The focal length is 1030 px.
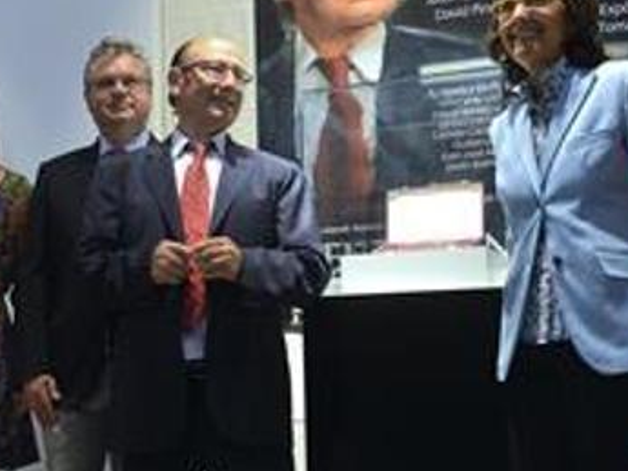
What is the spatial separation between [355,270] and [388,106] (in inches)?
31.7

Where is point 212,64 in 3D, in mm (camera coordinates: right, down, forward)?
(-214, -352, 2153)

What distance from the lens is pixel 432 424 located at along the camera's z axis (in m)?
2.06

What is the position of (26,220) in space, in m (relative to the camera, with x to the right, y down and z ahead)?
(-0.74, -0.04, 2.60)

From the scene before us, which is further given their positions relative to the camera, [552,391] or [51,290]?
[51,290]

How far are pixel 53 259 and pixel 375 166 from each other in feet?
3.21

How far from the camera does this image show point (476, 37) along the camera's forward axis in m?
2.94

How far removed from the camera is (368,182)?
2.97 meters

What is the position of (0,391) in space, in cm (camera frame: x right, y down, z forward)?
(-81, 40, 258)

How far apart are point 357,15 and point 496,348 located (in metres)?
1.35

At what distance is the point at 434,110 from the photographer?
2941 millimetres

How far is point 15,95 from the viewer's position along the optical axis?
11.2 feet

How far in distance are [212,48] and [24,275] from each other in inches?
30.1

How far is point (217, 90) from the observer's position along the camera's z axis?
2.16 m

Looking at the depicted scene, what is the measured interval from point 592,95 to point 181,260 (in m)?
0.81

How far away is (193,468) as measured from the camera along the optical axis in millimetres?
2074

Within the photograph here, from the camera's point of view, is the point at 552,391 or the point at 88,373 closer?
the point at 552,391

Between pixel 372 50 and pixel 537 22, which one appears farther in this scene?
pixel 372 50

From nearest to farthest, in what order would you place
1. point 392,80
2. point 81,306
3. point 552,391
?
point 552,391 < point 81,306 < point 392,80

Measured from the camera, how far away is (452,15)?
2.97m

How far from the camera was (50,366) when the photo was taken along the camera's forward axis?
238cm

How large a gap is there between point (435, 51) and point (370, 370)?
1.18m

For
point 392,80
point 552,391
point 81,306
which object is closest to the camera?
point 552,391
